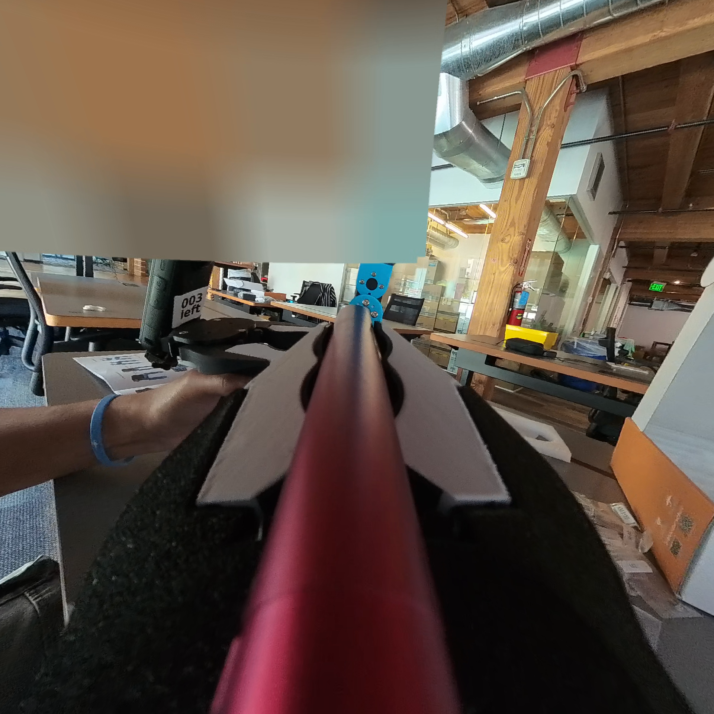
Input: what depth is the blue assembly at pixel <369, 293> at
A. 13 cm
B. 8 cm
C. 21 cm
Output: C.
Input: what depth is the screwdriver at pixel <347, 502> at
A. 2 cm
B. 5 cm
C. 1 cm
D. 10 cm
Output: B.
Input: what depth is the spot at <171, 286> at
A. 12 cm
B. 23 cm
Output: B.
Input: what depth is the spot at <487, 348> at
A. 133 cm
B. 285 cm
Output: A.
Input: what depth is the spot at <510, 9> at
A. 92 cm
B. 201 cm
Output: B.
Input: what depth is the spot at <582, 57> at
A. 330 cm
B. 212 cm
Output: B.
